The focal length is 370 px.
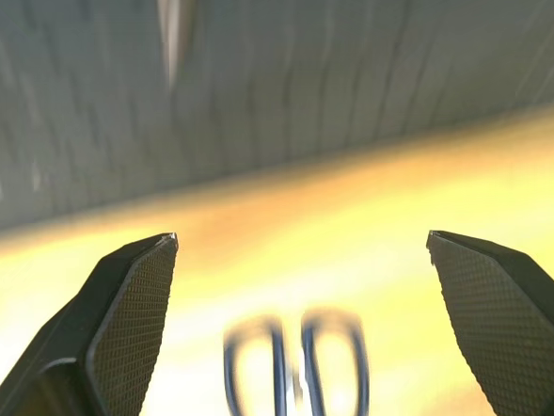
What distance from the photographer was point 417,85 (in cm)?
27.0

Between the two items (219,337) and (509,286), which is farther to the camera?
(219,337)

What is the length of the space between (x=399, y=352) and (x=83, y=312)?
0.621 ft

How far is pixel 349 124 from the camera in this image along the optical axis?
284 millimetres

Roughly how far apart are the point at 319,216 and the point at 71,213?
0.189 metres

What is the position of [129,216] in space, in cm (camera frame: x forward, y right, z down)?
(27.3, -10.9, 0.7)

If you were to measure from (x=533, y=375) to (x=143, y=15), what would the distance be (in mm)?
208

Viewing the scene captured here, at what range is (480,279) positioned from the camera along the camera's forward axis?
0.266 feet

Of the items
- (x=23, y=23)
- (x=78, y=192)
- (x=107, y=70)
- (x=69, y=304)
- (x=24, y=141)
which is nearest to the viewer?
(x=69, y=304)

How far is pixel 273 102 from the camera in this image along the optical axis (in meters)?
0.250

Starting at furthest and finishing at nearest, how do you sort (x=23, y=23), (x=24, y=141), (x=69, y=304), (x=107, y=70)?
(x=24, y=141), (x=107, y=70), (x=23, y=23), (x=69, y=304)

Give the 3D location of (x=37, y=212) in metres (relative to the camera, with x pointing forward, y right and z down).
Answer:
(0.283, -0.185, 0.003)

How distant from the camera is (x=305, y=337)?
0.710 ft

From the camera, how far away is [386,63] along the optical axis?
247 millimetres

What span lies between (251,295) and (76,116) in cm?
15.5

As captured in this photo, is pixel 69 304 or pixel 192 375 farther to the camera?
pixel 192 375

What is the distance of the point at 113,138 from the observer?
24.7 centimetres

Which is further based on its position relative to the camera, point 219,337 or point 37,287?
point 37,287

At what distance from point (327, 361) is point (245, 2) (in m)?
0.200

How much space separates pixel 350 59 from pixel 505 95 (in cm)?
15.6

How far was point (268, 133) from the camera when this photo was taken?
0.893 ft

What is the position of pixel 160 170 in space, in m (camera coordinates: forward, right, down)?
(0.280, -0.088, -0.028)

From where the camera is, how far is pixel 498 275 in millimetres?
75
